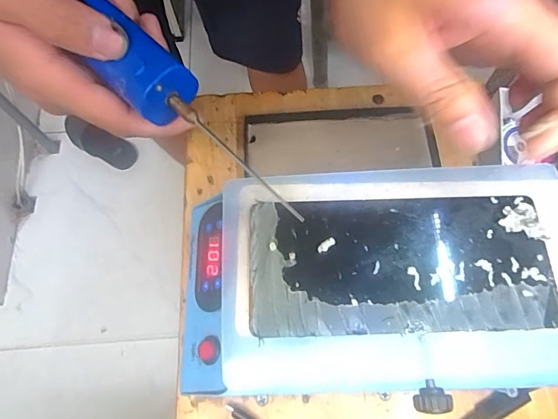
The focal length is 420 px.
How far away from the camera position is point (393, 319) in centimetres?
20.3

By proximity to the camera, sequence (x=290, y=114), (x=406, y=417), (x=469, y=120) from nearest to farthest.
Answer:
(x=469, y=120) → (x=406, y=417) → (x=290, y=114)

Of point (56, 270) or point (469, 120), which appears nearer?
point (469, 120)

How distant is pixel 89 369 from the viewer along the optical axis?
3.191 ft

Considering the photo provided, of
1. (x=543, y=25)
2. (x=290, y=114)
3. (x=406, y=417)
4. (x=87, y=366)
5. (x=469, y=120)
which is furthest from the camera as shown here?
(x=87, y=366)

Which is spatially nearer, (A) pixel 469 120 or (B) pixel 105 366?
(A) pixel 469 120

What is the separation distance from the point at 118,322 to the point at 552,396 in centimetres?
93.5

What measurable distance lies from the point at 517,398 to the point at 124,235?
3.297 ft

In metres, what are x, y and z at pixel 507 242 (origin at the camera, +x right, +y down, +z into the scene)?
(0.119, 0.017, 0.215)

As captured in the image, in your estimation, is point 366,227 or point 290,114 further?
point 290,114

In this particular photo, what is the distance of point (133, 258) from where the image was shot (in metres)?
1.10

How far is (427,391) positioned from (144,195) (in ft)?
3.44

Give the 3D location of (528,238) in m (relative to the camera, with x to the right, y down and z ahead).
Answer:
(0.129, 0.015, 0.213)

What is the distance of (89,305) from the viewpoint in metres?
1.04

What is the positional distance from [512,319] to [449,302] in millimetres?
30

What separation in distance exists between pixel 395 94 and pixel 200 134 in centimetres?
19.5

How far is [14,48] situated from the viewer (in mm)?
211

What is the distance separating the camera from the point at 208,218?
0.31 m

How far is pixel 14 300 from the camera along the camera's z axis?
3.425 ft

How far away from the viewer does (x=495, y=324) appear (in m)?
0.20

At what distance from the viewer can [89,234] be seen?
111.8cm

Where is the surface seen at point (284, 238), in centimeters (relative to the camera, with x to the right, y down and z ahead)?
(0.3, 1.5, 22.0)

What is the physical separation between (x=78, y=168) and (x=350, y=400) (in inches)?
42.70
